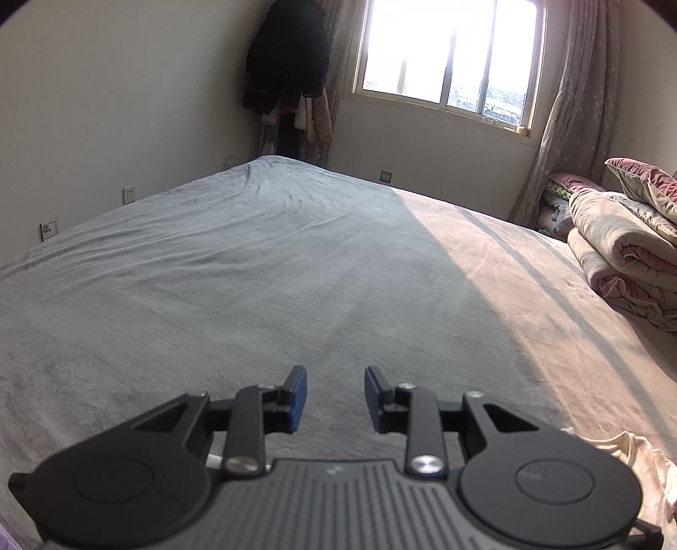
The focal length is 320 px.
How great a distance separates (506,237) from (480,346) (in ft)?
2.38

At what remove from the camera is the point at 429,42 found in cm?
172.3

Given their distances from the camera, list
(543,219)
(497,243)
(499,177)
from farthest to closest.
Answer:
(499,177)
(543,219)
(497,243)

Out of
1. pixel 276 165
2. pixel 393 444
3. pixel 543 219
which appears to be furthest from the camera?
pixel 543 219

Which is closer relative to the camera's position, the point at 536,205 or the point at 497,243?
the point at 497,243

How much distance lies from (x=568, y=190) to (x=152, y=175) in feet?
7.68

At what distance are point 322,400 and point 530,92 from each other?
253.8 cm

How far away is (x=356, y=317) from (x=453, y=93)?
7.492 feet

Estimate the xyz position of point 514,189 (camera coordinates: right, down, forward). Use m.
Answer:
(1.333, -0.799, 1.957)

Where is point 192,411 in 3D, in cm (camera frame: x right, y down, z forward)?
(-4.2, 3.3, 8.3)

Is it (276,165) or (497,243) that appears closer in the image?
(497,243)

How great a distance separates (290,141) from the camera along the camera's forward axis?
2.13 m

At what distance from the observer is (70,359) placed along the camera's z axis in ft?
1.00

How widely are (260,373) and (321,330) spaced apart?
0.12m

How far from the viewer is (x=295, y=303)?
49.0cm

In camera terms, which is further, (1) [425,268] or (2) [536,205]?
(2) [536,205]

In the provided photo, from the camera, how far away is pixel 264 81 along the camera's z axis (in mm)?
1715

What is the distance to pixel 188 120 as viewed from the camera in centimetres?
148.0

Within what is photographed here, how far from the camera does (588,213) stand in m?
0.87

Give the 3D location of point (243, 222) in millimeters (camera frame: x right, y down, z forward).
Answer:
(-221, -186, 745)

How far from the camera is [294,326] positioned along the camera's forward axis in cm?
44.3

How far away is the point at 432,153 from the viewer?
206.8 centimetres

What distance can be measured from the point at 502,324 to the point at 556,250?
2.618 ft
